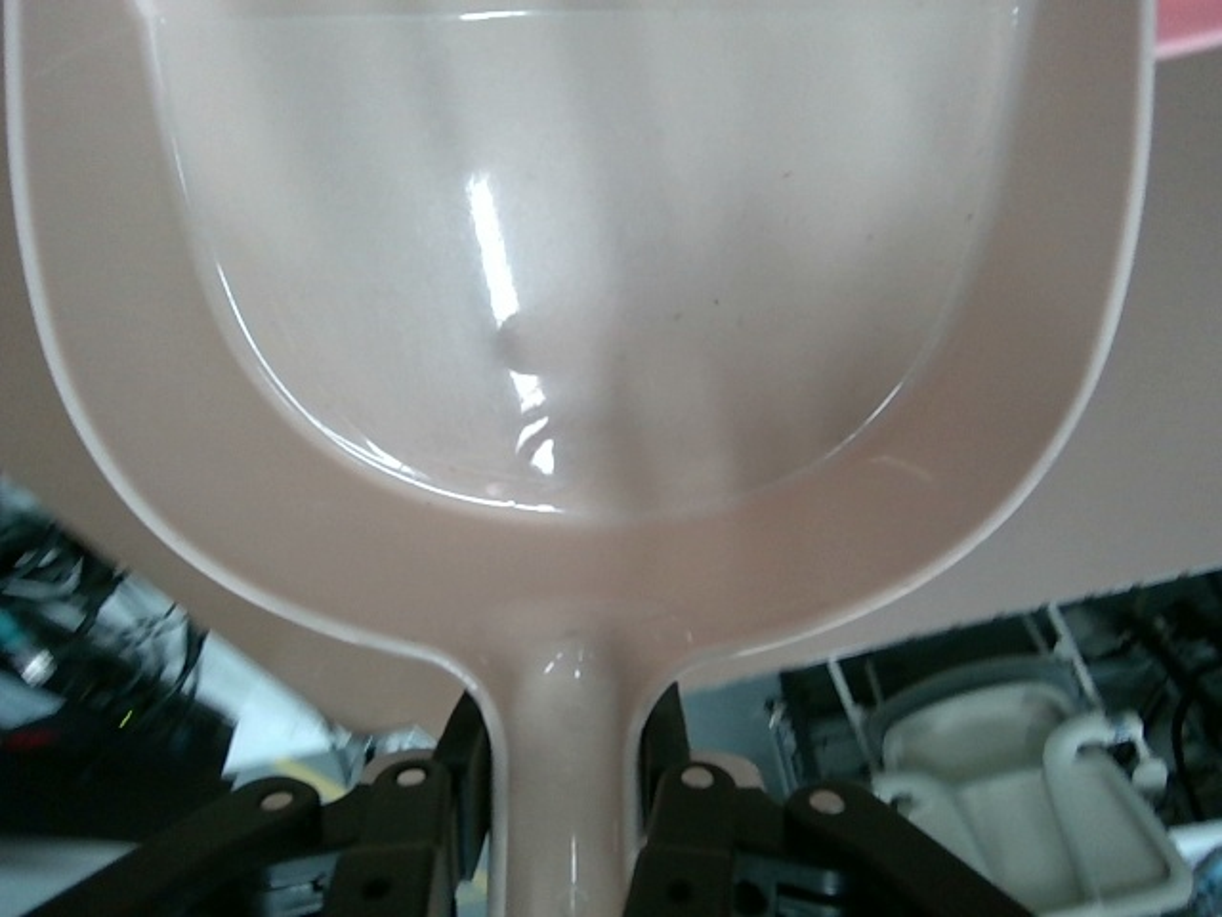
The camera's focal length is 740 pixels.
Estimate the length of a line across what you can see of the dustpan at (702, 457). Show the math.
Physical span ≈ 20.3 cm
Endpoints: (91, 456), (1051, 459)
Apparent span = √((1051 − 91)² + (459 − 456)²) = 960 px
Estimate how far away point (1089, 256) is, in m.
0.175
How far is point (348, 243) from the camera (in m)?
0.208
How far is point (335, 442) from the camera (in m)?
0.208
